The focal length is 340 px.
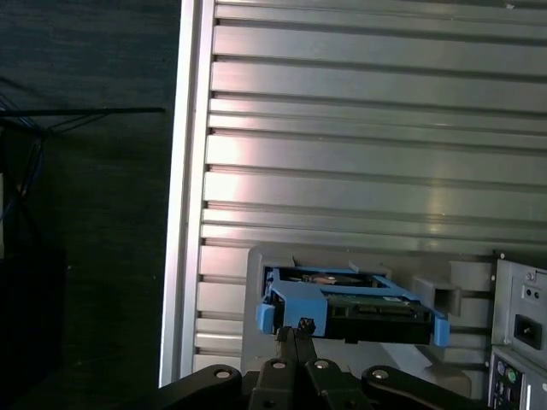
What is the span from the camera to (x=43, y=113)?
940 mm

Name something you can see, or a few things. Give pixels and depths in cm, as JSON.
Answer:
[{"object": "disk", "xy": [350, 300], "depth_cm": 22.5}]

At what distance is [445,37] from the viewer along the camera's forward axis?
36.2cm

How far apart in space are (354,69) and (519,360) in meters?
0.334

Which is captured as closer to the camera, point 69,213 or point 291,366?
point 291,366

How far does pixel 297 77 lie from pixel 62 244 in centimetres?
116.4

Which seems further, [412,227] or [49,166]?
[49,166]

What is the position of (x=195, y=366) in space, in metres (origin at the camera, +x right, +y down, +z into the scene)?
(-0.085, 0.171, 0.364)

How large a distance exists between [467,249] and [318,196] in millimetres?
173

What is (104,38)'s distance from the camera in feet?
3.940

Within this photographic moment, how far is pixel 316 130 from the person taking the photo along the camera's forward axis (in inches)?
14.34

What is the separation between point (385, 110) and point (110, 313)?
1.183 m

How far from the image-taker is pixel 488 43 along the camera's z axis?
1.189ft

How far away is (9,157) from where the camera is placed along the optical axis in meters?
1.162

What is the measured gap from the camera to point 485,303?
365 millimetres

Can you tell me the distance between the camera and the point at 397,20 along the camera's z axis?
1.188 ft

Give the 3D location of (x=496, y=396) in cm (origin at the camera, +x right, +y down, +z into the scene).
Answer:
(23.0, 19.4, 34.6)
